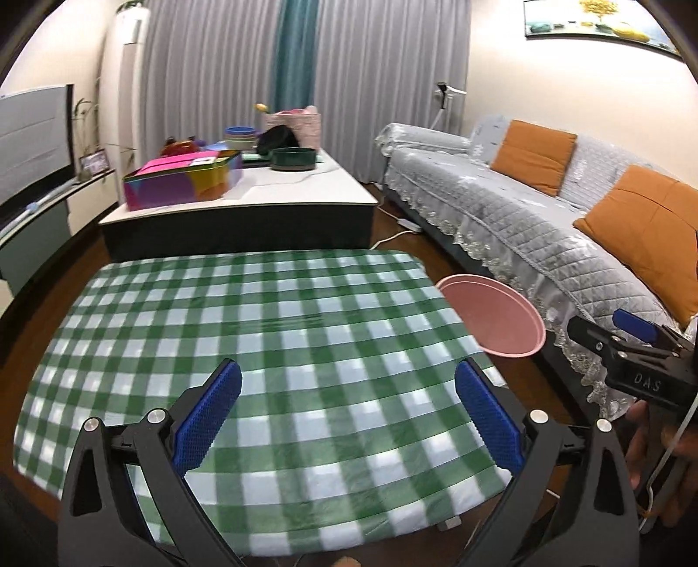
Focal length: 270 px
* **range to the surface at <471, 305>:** 23 inches
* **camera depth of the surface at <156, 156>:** 65 inches
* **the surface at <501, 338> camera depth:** 22 inches
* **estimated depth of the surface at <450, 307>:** 16 inches
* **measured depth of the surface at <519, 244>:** 28 inches
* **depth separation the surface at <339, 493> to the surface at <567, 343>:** 14 inches
